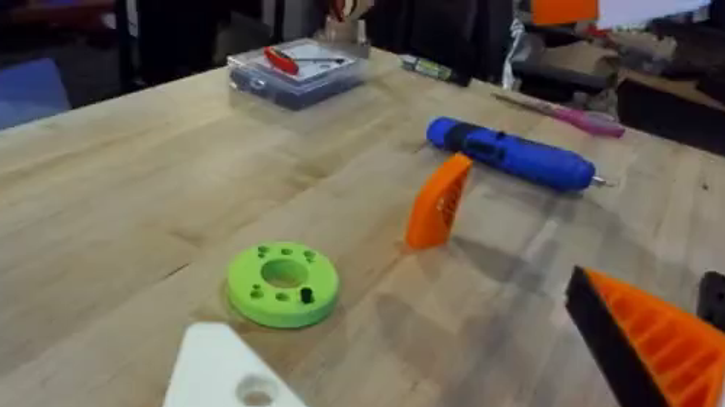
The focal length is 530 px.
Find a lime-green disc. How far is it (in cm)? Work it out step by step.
Pixel: (284, 283)
Endpoints: (228, 285), (338, 285)
Size in the image = 338 - 228 = 110 px
Actual size ≈ 8.5 cm
Depth = focal length · actual size / size in the image = 530 · 8.5 / 110 = 41.0 cm
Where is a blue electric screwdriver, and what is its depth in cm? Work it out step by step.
Pixel: (541, 164)
Endpoints: (430, 126), (606, 184)
Size in the image = √((606 - 430)² + (184 - 126)²) = 185 px
Actual size ≈ 23.5 cm
Depth = focal length · actual size / size in the image = 530 · 23.5 / 185 = 67.3 cm
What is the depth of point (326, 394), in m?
0.35
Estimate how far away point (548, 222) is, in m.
0.58
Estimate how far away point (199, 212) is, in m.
0.51
